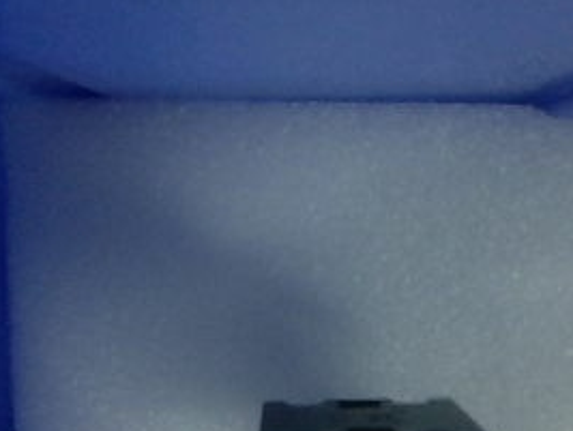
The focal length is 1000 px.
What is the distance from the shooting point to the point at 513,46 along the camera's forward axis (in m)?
0.110

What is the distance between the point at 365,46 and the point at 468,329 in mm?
84

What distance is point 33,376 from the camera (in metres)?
0.183

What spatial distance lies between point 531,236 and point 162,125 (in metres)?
0.069

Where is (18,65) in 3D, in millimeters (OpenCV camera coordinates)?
(-35, -20, 132)

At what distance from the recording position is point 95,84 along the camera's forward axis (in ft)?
0.503

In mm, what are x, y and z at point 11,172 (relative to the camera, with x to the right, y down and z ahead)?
(-50, -8, 181)

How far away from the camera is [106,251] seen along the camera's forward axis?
0.597 feet

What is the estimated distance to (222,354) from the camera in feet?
0.599

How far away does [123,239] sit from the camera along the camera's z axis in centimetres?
18.2

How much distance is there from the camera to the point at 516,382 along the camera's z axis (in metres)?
0.181

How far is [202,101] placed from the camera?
0.590 feet

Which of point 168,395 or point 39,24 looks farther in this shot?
point 168,395

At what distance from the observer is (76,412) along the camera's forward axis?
0.183m

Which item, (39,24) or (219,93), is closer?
(39,24)

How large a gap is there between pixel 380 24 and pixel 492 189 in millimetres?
89

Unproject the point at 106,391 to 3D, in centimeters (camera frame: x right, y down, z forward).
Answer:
(-3.3, 3.3, 18.3)

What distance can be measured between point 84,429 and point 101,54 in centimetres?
8.8

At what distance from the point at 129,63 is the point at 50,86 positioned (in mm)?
34

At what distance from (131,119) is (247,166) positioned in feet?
0.074

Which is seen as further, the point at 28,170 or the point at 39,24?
the point at 28,170
